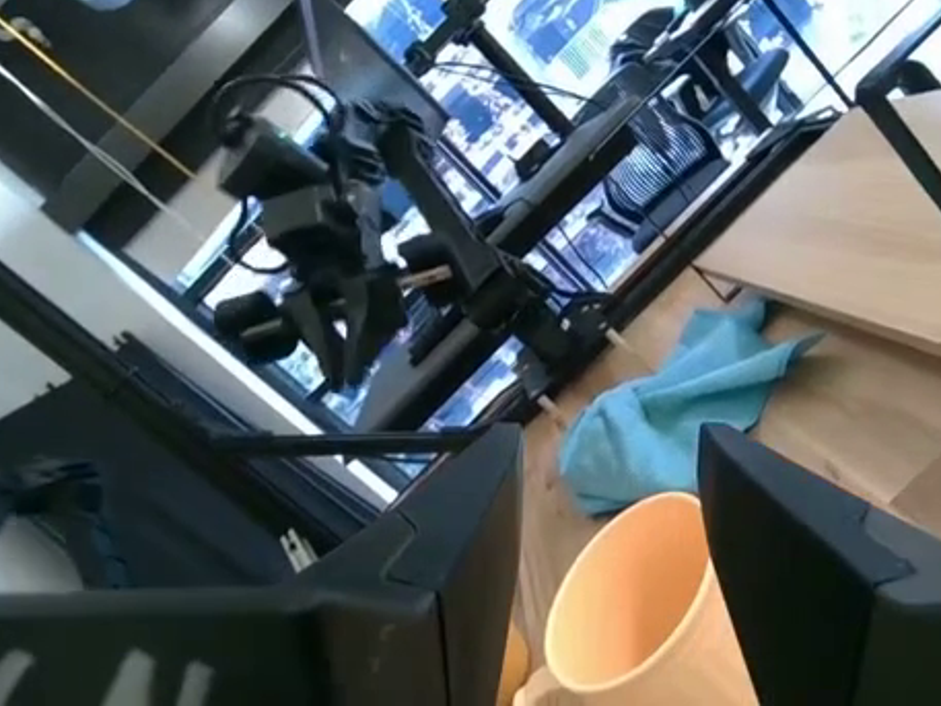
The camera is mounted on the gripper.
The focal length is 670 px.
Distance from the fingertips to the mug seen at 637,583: 204 mm.
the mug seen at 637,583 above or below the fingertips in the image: Below.
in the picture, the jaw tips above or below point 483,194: Below.
